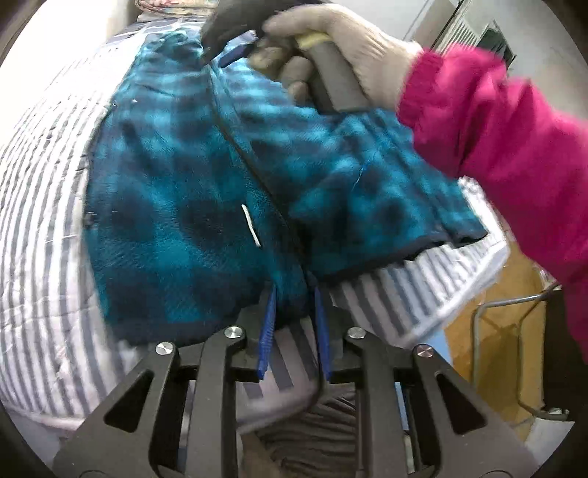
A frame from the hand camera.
how far behind the spot at pixel (126, 331), depth-wise, is the spot at pixel (200, 231)? (Unit: centimetres) Number only.
4.3

how much further back is the spot at pixel (445, 220) compared to the spot at pixel (137, 217)
(Unit: centimetres) Number only.
12.5

The spot at pixel (245, 266) — depth? (Unit: centimetres) Number only.
14.1

